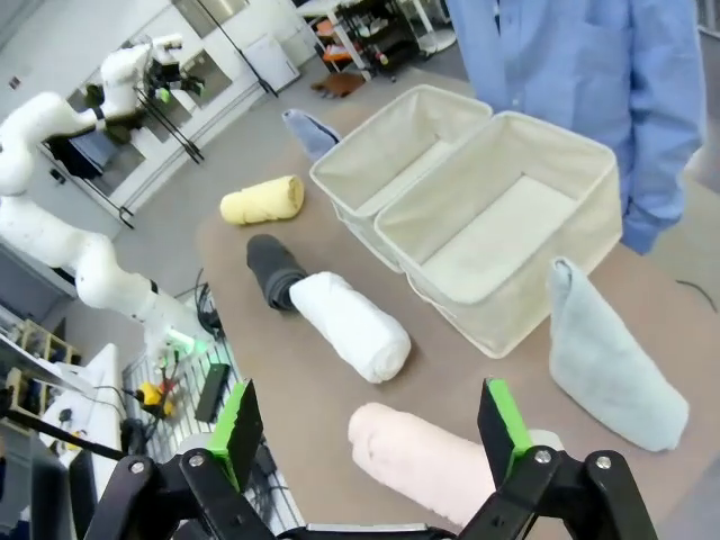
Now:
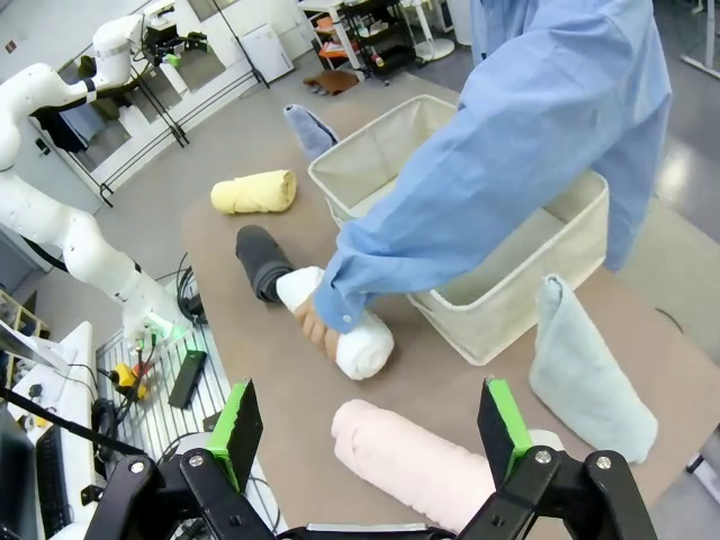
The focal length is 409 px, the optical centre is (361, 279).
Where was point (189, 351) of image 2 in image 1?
[212, 365]
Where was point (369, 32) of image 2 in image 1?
[370, 30]
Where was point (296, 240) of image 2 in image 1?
[307, 245]
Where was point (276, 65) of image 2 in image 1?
[282, 74]
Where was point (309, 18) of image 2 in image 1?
[309, 23]
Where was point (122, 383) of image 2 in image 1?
[147, 401]
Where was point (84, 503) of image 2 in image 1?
hidden
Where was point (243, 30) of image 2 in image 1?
[245, 43]
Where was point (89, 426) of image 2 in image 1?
[117, 447]
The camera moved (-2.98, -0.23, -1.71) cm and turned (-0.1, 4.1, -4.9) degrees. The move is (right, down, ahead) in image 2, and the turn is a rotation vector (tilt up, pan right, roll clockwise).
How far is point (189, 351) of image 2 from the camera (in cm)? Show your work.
In image 1: (212, 365)
Lens distortion: too large to triangulate
Depth ≈ 95.0 cm
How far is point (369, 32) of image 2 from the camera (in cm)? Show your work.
In image 1: (370, 30)
Lens distortion: too large to triangulate
Depth ≈ 279.6 cm
